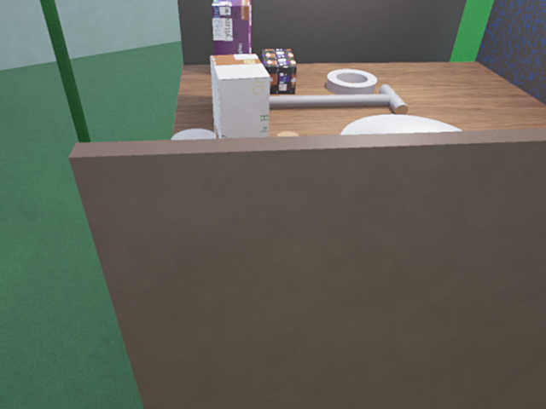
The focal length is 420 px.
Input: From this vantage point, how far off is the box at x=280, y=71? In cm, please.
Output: 92.1 centimetres
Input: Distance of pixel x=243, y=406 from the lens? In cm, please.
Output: 48.7 centimetres
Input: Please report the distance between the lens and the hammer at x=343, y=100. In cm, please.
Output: 88.9 centimetres
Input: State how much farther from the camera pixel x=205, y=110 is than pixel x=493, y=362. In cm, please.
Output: 37.5 centimetres
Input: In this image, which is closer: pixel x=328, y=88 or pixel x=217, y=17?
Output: pixel x=217, y=17
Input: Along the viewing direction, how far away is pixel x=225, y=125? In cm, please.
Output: 55.5 centimetres
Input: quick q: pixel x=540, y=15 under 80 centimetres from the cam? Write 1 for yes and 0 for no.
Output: 0
